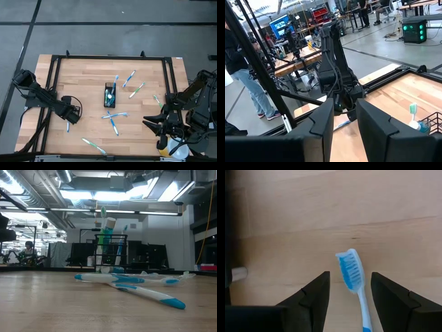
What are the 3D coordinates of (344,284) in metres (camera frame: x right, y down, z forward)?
(0.010, 0.029, 0.126)

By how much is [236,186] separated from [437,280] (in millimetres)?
196

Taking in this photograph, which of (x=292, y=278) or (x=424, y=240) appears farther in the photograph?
(x=292, y=278)

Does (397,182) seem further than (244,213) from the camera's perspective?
No

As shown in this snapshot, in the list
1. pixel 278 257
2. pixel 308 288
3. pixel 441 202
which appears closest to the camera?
pixel 308 288

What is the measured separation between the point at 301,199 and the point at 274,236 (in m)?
0.042

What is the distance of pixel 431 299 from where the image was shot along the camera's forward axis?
0.376ft

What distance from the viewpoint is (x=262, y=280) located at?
140mm

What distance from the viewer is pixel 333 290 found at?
128mm

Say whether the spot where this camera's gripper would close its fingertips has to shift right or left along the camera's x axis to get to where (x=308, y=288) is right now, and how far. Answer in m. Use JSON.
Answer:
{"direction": "left", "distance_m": 0.025}

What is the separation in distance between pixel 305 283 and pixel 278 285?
0.089 feet

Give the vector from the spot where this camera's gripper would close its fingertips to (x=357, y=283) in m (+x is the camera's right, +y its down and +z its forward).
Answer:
(0.006, 0.005, 0.005)

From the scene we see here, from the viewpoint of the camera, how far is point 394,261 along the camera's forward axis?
0.388 ft

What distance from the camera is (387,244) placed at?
119 mm

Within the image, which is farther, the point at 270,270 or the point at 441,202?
the point at 270,270

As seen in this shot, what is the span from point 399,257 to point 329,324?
0.085m

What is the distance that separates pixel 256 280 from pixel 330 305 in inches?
2.97

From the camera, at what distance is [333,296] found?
129 millimetres

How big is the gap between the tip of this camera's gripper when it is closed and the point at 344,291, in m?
0.023

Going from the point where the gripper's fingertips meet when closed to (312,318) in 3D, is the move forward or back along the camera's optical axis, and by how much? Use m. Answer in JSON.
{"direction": "back", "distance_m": 0.049}

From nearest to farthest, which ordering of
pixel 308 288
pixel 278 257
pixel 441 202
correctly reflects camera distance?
1. pixel 308 288
2. pixel 441 202
3. pixel 278 257

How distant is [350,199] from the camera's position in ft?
0.400

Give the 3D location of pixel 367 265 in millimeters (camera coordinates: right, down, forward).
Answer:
(28, 12, 122)

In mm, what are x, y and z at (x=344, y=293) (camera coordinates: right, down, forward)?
(9, 37, 127)

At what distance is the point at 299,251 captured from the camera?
132 mm

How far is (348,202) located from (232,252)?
12.1cm

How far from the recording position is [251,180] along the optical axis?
0.137m
